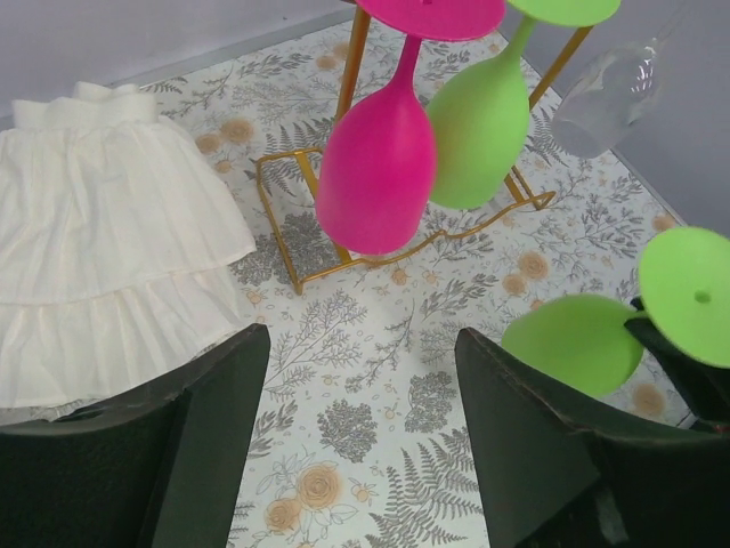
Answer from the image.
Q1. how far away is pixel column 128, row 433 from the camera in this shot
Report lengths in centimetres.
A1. The depth is 6.5 centimetres.

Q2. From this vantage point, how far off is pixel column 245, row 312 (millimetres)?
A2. Estimated at 474 millimetres.

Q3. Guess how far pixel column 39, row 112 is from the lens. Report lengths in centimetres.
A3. 45.7 centimetres, roughly.

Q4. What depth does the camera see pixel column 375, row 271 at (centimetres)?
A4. Pixel column 375, row 271 sits about 51.8 centimetres away.

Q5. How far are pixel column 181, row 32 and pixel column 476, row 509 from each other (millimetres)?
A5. Just about 670 millimetres.

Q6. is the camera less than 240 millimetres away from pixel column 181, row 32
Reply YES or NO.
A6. NO

